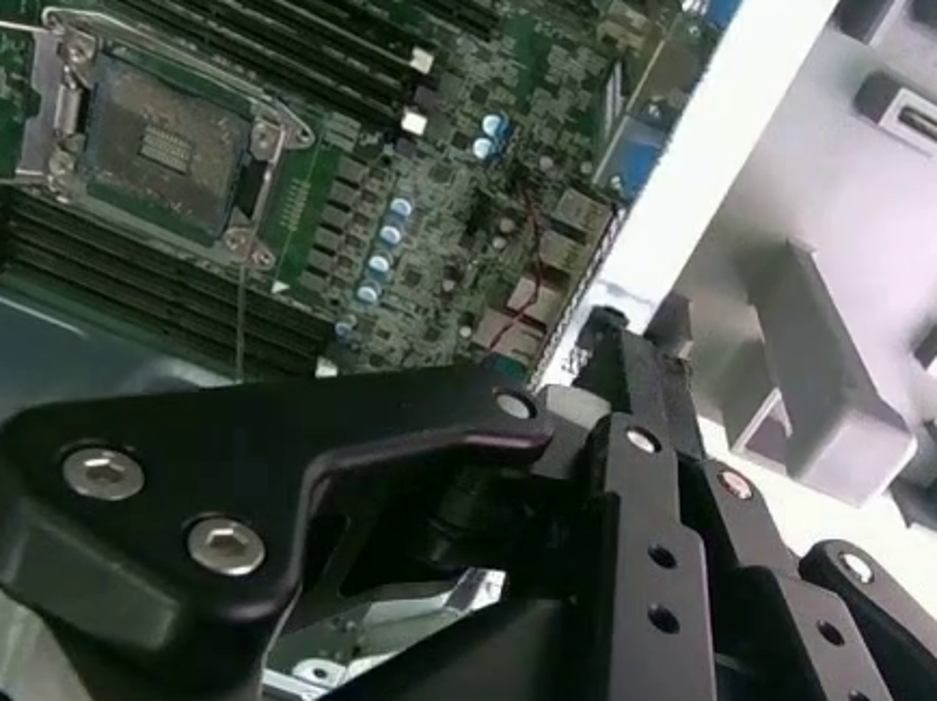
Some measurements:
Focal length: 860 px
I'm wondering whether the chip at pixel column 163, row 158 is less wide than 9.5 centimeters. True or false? True.
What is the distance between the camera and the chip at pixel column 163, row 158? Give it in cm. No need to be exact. 33 centimeters.
